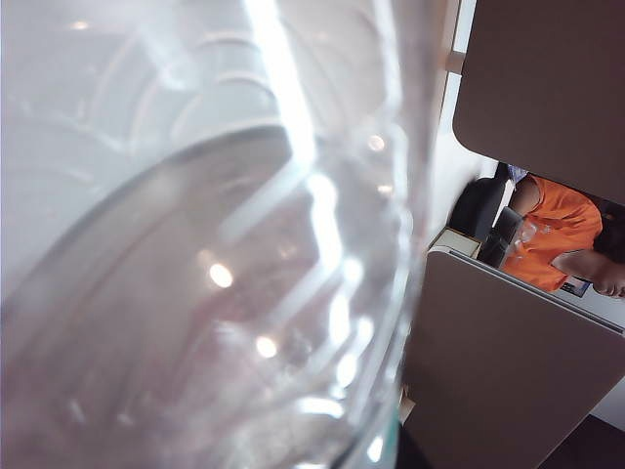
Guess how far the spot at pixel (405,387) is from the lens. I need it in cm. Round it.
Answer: ~97cm.
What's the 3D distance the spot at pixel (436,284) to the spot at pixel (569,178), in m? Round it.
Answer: ~0.32m.
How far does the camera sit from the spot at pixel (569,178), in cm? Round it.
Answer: ~50cm.
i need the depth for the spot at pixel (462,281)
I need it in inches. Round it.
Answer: ~28in.
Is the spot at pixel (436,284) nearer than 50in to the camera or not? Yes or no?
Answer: Yes.
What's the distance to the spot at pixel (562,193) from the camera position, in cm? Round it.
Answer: ~149cm.
